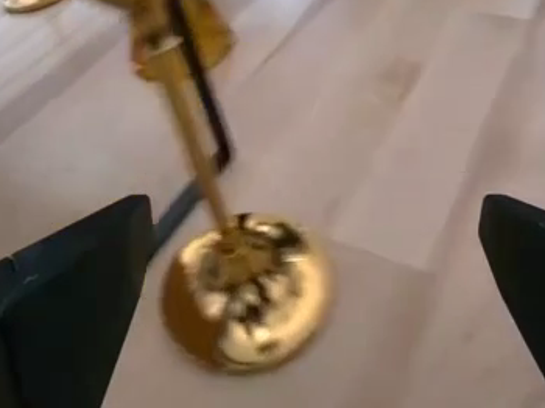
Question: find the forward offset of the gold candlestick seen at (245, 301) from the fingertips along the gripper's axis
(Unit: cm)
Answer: That'd be 6.1 centimetres.

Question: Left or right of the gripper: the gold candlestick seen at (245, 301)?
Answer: That's left.

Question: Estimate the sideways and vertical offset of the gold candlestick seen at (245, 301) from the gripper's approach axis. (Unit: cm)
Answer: Move the gripper 2.2 centimetres to the left and 6.9 centimetres down.

